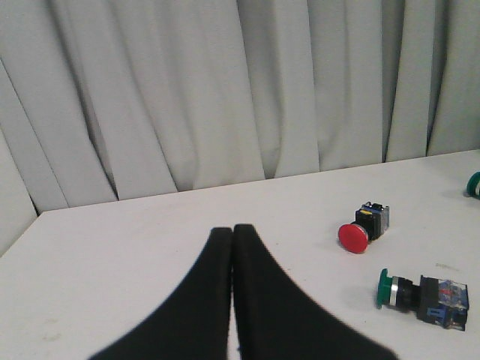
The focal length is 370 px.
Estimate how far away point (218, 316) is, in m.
0.069
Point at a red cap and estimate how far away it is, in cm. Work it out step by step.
Position in the image: (352, 235)
Endpoints: (339, 238), (367, 238)
Size in the image = 367 - 339 = 28 px
True size ≈ 3.3 cm
Depth = focal length * true size / size in the image = 370 * 3.3 / 28 = 43.6 cm
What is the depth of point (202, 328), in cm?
6.6
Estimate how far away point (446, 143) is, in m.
0.661
